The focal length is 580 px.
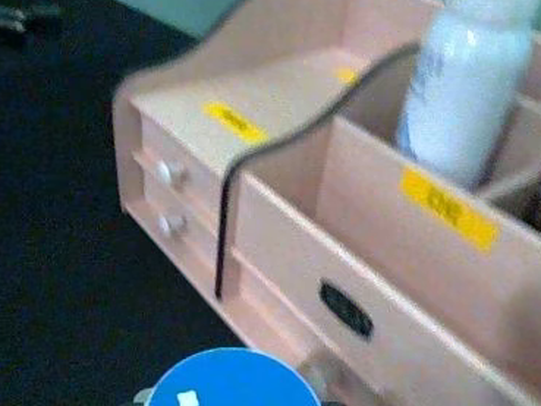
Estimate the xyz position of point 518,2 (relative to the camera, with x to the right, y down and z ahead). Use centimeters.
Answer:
(9.3, -7.6, 23.5)

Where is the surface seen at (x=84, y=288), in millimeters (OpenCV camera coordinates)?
(-109, 50, 327)

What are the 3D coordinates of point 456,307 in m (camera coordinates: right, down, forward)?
(0.084, 0.048, 0.270)

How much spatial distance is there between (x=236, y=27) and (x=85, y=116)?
0.19 meters

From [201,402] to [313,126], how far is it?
0.18 m

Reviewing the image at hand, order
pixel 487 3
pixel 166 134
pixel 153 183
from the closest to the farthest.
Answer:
pixel 487 3, pixel 166 134, pixel 153 183

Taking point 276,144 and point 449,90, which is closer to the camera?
point 449,90

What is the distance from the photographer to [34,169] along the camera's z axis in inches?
16.43

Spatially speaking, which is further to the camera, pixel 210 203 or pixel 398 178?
pixel 210 203

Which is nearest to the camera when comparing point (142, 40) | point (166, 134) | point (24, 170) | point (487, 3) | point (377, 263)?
point (487, 3)

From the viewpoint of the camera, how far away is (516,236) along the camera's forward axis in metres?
0.23

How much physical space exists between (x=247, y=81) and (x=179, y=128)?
0.246 ft

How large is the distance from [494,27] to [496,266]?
0.10 metres

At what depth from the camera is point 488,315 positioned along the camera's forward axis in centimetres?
25.6

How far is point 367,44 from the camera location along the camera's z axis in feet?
1.37

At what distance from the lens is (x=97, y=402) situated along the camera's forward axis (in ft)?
0.87

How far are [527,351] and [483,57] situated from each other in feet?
0.40

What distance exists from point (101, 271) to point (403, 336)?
194 millimetres

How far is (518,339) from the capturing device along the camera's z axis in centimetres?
24.9

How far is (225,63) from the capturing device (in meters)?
0.38

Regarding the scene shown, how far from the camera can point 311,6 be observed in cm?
40.0

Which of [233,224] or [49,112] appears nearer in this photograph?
[233,224]

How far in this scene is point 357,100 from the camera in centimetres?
30.2
